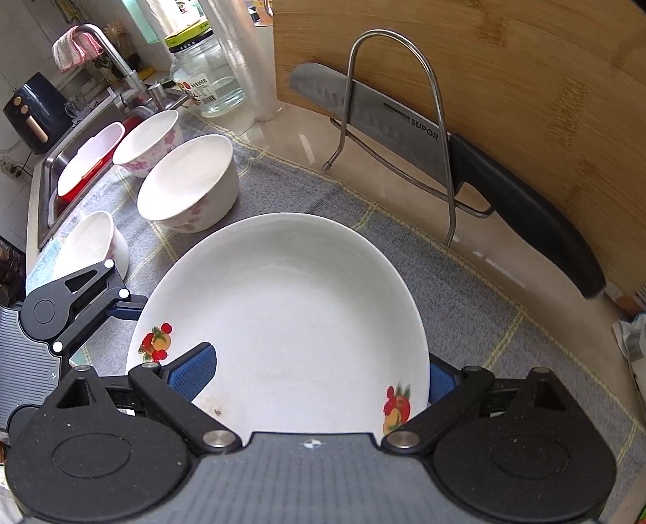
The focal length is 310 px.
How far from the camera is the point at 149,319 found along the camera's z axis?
15.3 centimetres

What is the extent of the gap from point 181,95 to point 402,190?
504mm

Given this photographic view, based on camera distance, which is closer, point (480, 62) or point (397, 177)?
point (480, 62)

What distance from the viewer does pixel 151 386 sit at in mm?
72

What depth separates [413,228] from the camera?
0.23m

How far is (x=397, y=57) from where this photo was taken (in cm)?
17.1

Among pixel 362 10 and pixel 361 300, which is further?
pixel 362 10

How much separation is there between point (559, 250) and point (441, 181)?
0.09 metres

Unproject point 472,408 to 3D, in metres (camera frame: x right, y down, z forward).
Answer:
(0.040, 0.038, 0.069)

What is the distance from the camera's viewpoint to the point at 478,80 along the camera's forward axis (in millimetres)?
143

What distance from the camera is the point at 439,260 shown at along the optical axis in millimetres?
219

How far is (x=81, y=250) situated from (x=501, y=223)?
0.44 meters

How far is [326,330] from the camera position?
14.9 centimetres

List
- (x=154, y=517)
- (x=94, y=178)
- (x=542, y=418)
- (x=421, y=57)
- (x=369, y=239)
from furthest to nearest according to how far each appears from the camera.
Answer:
(x=94, y=178)
(x=369, y=239)
(x=421, y=57)
(x=542, y=418)
(x=154, y=517)

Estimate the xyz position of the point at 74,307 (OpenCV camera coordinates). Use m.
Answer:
(-0.167, 0.029, 0.159)

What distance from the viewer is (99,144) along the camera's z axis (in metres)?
0.55

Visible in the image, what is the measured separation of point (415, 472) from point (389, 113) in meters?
0.21
